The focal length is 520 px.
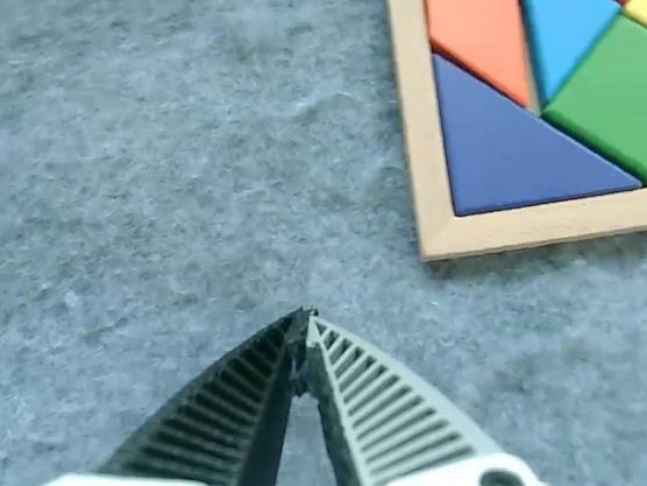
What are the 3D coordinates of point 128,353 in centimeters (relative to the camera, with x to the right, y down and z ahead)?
(-5.7, 3.2, 15.5)

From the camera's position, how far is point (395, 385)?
100 millimetres

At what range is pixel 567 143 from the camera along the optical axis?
0.138 metres

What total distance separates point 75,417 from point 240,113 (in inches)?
4.00

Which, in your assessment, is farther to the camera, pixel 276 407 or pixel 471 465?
pixel 276 407

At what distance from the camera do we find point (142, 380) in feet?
0.500

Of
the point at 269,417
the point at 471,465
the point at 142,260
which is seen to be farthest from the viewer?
the point at 142,260

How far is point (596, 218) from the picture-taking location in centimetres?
13.5

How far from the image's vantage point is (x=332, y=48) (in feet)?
0.538

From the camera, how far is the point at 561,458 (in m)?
0.131

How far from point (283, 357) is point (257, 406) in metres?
0.017

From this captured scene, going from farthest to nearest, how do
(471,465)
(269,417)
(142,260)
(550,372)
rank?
(142,260), (550,372), (269,417), (471,465)

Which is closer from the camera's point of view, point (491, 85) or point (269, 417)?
point (269, 417)

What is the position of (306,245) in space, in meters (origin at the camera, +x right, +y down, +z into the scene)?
(-0.005, 0.001, 0.153)

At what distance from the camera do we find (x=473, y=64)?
14.7 centimetres

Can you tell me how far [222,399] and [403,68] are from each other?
0.104 m

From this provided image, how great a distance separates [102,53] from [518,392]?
165mm

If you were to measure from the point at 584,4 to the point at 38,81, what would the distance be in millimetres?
171

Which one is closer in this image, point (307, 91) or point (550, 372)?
point (550, 372)

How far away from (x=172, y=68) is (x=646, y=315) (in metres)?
0.156

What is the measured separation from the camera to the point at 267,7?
17.1cm

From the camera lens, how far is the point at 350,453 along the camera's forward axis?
0.281 ft

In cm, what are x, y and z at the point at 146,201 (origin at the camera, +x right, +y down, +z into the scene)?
(-5.5, -1.3, 16.4)
